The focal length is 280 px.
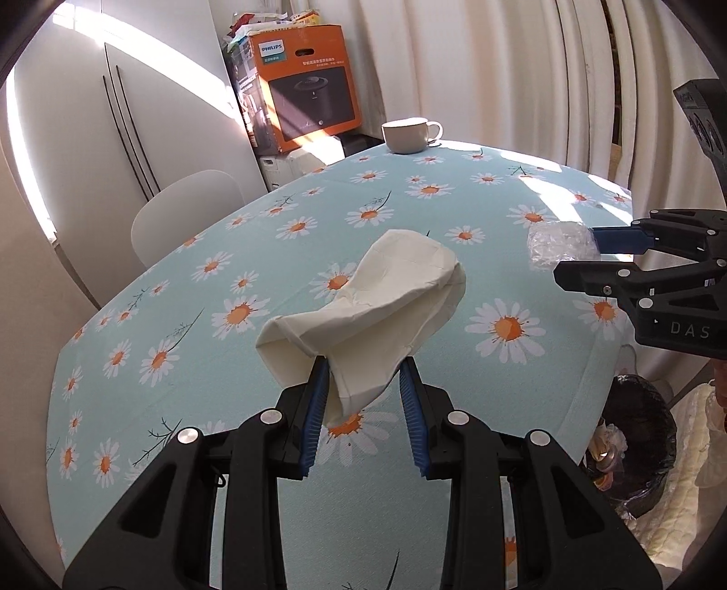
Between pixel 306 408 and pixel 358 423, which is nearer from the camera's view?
pixel 306 408

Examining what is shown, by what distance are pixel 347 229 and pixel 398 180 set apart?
0.160 metres

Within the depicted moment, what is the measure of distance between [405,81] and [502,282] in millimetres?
1056

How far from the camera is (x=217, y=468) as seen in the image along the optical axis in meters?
0.063

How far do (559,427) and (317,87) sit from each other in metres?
1.241

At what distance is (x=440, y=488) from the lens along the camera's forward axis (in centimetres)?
12.0

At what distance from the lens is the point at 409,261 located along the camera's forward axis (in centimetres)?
12.5

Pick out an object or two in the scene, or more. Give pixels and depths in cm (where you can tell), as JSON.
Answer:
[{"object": "crumpled tissue", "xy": [368, 313], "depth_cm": 10.8}, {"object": "curtains", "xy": [523, 77]}]

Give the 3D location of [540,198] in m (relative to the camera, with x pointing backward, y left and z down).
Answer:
(-0.319, -0.250, -0.137)

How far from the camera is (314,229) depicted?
1.163 feet

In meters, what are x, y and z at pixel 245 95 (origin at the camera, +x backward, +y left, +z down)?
(-0.879, 0.494, -0.847)

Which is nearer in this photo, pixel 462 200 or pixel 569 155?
pixel 462 200

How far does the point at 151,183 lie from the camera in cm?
83.3

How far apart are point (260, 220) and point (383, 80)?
3.155ft

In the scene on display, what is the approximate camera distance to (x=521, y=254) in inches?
9.55

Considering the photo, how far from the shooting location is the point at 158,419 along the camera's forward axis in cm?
17.8

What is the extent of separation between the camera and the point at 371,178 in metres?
0.457
